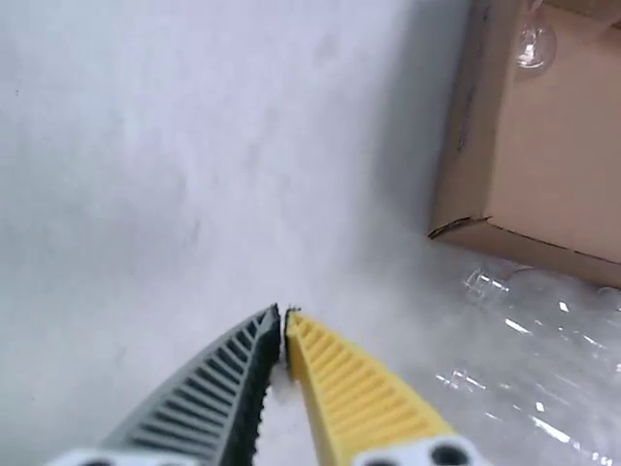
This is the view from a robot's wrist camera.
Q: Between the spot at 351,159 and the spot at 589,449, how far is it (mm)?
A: 177 mm.
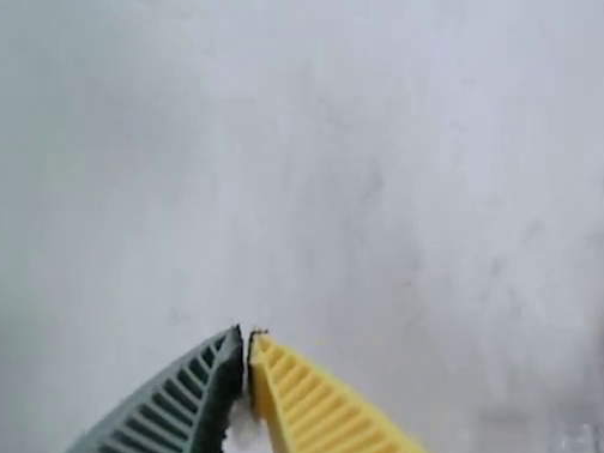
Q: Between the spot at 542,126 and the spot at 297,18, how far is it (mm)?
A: 112 mm.
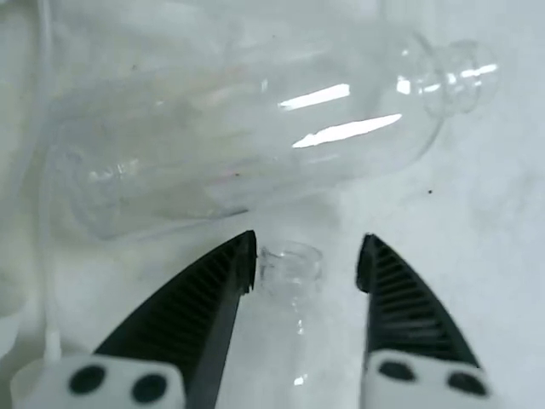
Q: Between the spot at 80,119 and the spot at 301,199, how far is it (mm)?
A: 80 mm.
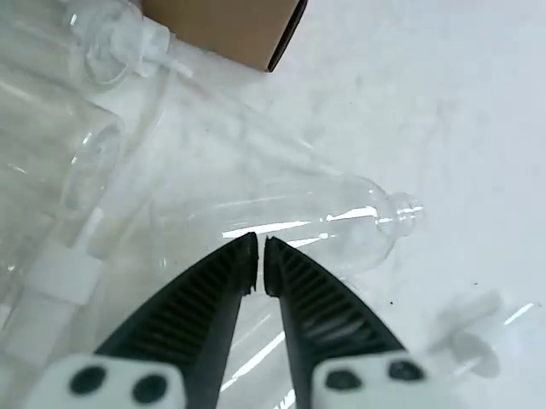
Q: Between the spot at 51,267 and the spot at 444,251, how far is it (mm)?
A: 188 mm.
